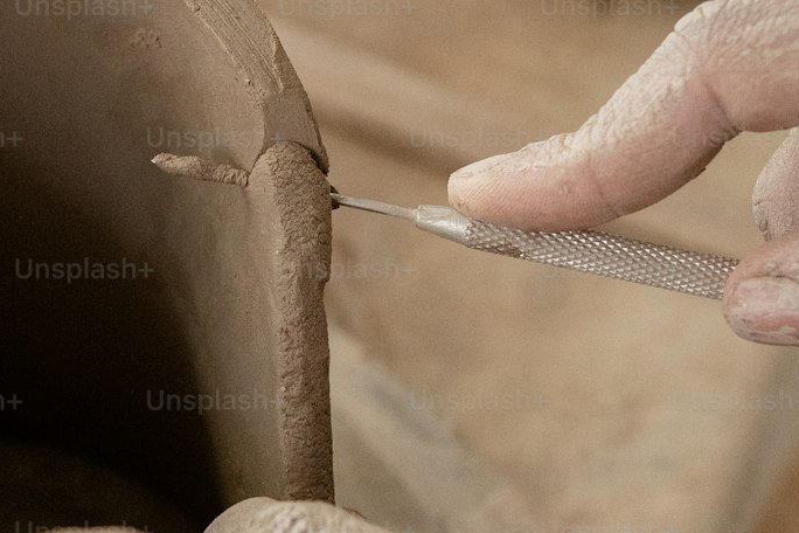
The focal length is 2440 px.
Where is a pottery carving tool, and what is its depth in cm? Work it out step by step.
Location: (570, 248)
Edge pixels: (332, 202), (728, 279)
Span in pixels = sqrt((728 - 332)^2 + (279 - 202)^2) = 403 px
Real span: about 7.5 cm
Distance = focal length * real span / span in pixels = 2440 * 7.5 / 403 = 45.4 cm
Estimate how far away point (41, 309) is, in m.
0.522
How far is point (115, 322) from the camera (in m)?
0.505
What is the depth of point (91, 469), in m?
0.551
